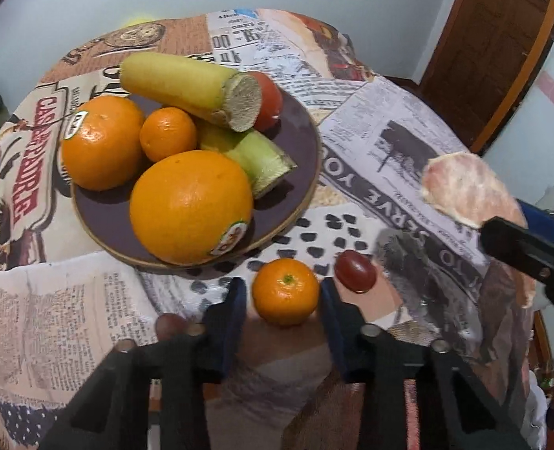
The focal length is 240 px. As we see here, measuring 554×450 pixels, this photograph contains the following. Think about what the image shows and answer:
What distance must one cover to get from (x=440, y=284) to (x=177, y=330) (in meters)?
0.18

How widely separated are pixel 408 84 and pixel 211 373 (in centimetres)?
235.3

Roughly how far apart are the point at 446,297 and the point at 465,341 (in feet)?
0.14

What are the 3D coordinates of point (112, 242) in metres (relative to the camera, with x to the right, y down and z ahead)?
(-0.094, 0.010, 0.115)

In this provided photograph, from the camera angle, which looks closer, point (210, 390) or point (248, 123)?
point (210, 390)

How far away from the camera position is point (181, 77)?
4.33 inches

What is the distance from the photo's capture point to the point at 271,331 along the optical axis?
0.12 meters

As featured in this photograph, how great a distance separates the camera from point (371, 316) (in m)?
0.13

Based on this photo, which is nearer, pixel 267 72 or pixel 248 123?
pixel 248 123

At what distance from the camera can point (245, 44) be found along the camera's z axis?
0.31 m

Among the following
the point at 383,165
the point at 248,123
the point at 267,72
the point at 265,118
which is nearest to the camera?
the point at 248,123

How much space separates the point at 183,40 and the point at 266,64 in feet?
0.60

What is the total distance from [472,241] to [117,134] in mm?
287

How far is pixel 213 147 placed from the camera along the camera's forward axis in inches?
5.27

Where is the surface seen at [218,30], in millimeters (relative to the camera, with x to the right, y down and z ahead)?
(-114, -365, 334)

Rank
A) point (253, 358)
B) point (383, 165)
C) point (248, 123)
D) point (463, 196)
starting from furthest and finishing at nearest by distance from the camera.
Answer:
1. point (383, 165)
2. point (248, 123)
3. point (253, 358)
4. point (463, 196)

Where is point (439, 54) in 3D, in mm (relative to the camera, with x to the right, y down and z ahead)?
(1268, -1353, 1217)

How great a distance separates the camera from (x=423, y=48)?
1.31 metres

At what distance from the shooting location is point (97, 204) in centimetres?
12.7

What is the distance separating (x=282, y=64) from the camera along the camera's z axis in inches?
11.22

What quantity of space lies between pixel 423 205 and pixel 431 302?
85 mm

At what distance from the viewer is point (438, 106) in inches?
57.79

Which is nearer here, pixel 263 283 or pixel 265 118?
pixel 263 283
